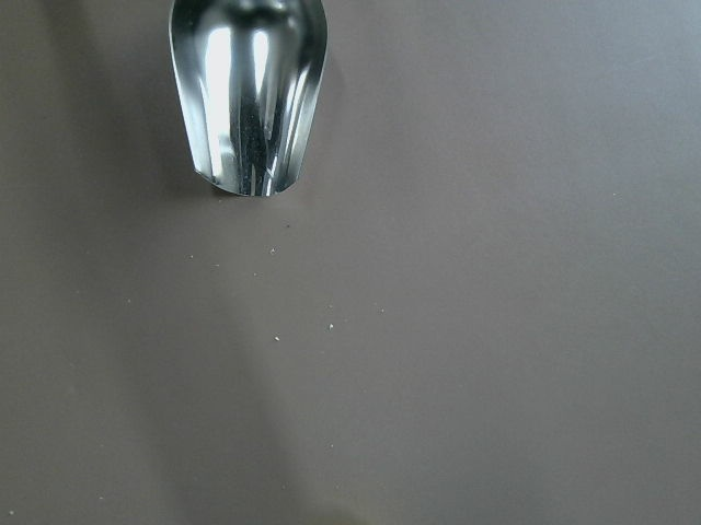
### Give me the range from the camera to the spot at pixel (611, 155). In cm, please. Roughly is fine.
about 36 centimetres

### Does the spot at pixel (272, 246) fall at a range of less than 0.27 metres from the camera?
no

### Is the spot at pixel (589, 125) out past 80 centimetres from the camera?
no

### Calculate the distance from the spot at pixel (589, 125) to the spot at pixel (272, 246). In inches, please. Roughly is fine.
about 9 inches

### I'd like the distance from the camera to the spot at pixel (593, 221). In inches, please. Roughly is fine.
about 14 inches

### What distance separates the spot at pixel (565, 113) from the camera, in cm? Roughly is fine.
about 35 centimetres

